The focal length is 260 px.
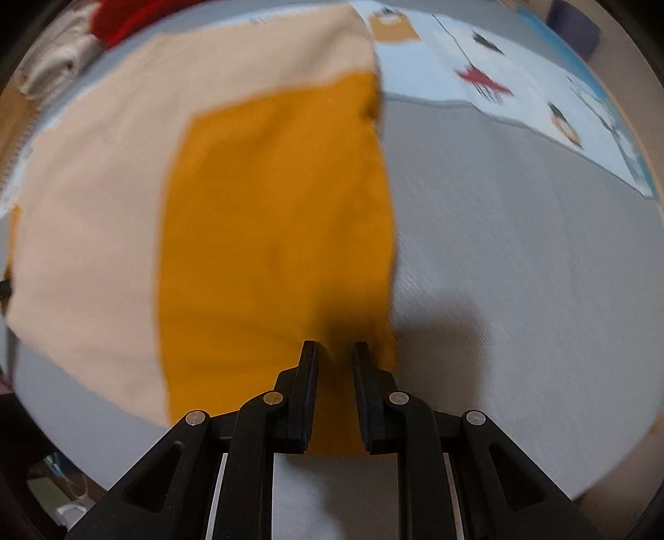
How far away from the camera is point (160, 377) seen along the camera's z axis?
13.3cm

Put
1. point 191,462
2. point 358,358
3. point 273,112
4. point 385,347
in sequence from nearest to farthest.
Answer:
point 191,462
point 358,358
point 385,347
point 273,112

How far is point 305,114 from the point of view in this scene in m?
0.148

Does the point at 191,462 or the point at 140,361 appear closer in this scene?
the point at 191,462

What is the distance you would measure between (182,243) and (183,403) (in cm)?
9.8

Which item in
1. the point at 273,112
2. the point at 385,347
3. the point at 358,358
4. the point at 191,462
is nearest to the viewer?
the point at 191,462

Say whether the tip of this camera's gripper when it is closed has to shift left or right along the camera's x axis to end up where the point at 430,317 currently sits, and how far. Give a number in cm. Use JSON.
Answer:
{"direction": "right", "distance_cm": 5.7}

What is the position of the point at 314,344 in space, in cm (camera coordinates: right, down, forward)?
(-0.8, 2.9, 11.3)

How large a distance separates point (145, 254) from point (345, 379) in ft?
0.518

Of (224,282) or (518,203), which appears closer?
(224,282)

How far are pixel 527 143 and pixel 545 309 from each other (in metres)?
0.160

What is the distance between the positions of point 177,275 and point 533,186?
0.278 meters

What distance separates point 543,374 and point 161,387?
10.59 inches

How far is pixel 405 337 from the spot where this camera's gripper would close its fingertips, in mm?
43

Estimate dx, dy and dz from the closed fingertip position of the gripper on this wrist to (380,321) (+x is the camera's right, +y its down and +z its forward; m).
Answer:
(0.022, -0.017, -0.006)

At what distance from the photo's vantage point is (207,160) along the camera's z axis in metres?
0.149

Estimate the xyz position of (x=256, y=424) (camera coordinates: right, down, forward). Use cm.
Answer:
(-2.2, 4.1, 6.4)

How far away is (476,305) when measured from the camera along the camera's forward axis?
14.3 centimetres

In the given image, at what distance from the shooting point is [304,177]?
0.139m

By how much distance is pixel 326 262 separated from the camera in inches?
4.94

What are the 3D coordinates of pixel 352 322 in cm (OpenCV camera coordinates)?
(0.9, 2.0, 12.1)

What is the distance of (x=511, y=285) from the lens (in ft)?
0.474

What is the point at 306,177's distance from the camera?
139 millimetres

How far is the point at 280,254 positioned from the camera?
5.08 inches

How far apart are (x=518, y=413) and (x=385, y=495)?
4.22 inches

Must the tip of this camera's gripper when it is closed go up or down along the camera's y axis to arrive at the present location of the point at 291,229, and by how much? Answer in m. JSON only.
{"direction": "up", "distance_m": 0.064}

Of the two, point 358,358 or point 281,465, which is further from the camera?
point 281,465
